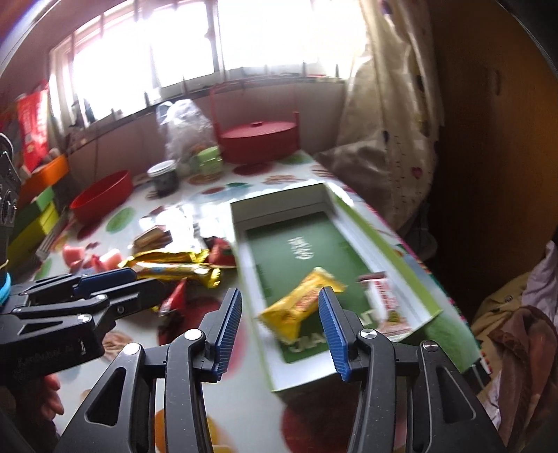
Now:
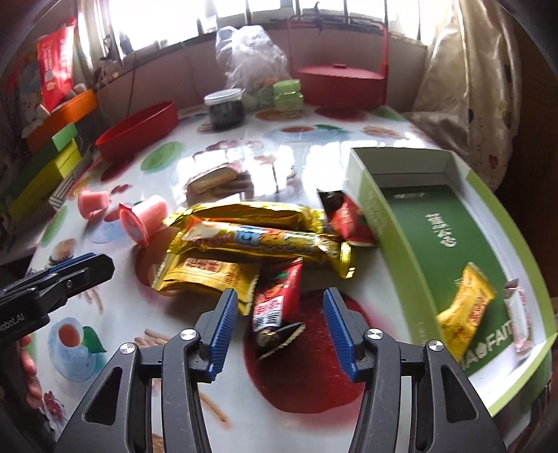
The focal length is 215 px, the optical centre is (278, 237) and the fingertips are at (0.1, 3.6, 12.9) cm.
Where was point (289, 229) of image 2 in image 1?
[183, 262]
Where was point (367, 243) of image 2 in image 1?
[230, 266]
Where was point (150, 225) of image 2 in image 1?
[111, 268]
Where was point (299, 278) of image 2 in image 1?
[183, 289]
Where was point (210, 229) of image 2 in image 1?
[139, 268]
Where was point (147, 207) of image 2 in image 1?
[109, 257]
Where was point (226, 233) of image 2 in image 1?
[147, 269]
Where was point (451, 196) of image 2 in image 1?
[324, 219]
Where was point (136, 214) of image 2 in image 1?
[102, 262]
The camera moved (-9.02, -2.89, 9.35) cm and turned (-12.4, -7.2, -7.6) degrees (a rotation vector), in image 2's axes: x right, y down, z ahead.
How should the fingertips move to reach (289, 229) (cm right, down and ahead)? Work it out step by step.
Same point in image 1: (183, 262)
Lens distortion: too large to triangulate
Depth by eye ≈ 15.8 cm
Right of the camera = (x - centre x) · depth / focal length = (289 - 278) · 15.8 / 215 = 0.8 cm
Down from the camera = (y - centre y) · depth / focal length = (229 - 237) · 15.8 / 215 = -0.6 cm
Offset = (right, down, depth) - fingertips = (0.8, -0.6, 15.8) - (0.1, 3.6, 12.9) = (0.7, -4.2, 2.9) cm
Between the fingers? no
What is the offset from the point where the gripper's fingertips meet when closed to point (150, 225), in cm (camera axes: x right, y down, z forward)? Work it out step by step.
Same point in image 1: (111, 268)
Lens distortion: too large to triangulate
Depth by eye ≈ 17.5 cm
Right of the camera ≈ -11.9 cm
Down from the camera ≈ -1.1 cm
Offset = (right, down, depth) - fingertips = (-11.9, -1.1, 17.5) - (0.1, 3.6, 12.9) = (-12.0, -4.7, 4.6) cm
Between the fingers? no
